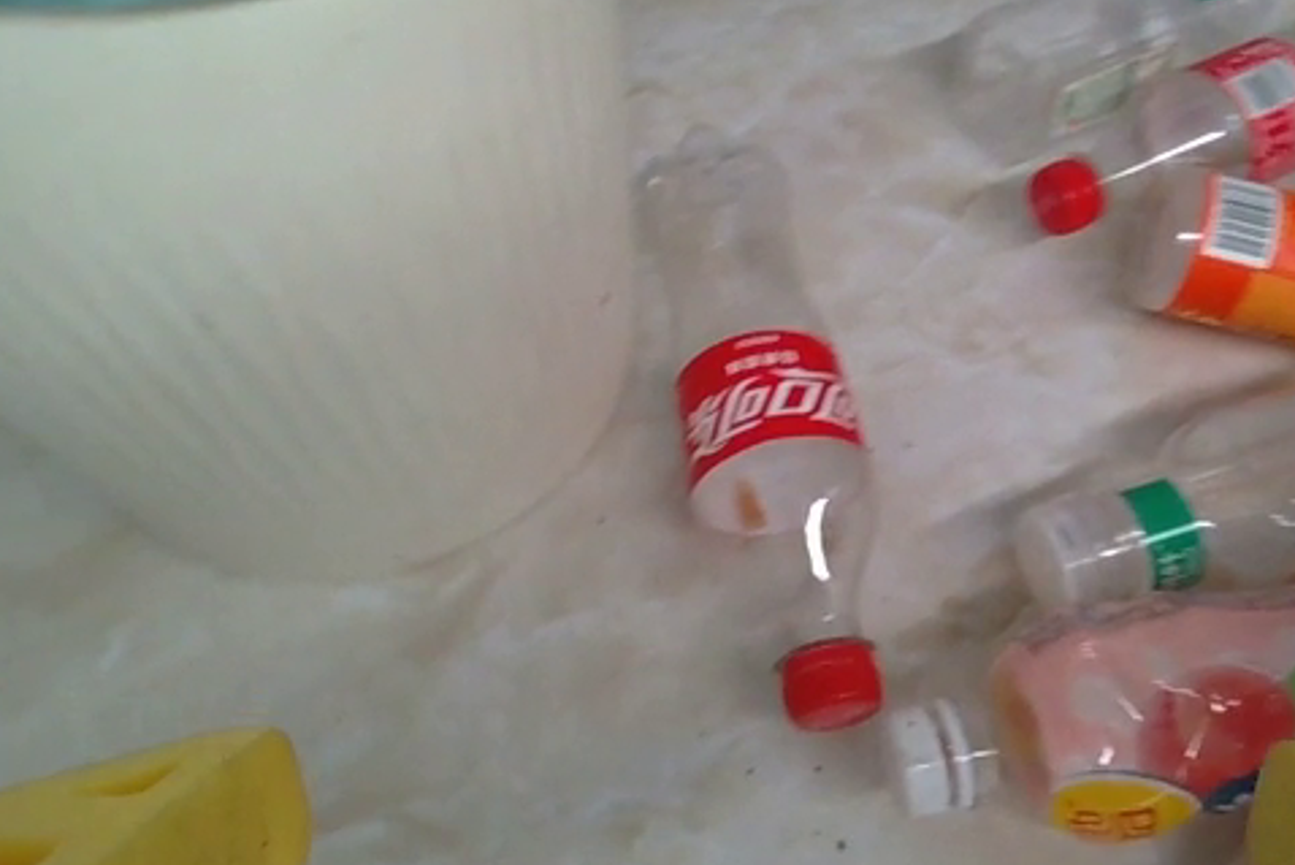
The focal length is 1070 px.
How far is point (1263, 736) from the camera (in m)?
0.285
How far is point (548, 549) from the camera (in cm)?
38.8
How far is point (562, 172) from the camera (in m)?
0.296
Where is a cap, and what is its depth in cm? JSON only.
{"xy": [833, 690], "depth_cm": 31.3}
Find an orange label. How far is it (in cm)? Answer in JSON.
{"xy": [1290, 267], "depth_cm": 39.6}
